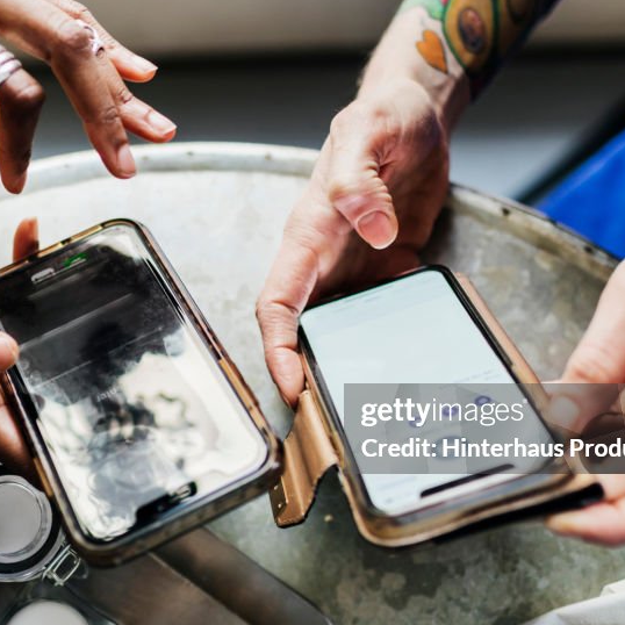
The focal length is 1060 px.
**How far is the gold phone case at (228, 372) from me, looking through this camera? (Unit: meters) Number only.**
0.449

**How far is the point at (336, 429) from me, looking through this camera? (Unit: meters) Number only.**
0.444

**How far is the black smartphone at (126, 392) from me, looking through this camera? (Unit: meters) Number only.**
0.452

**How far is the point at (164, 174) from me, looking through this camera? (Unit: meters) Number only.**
0.580

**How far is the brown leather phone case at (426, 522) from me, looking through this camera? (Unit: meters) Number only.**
0.407

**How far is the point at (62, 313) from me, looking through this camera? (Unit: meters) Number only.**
0.473

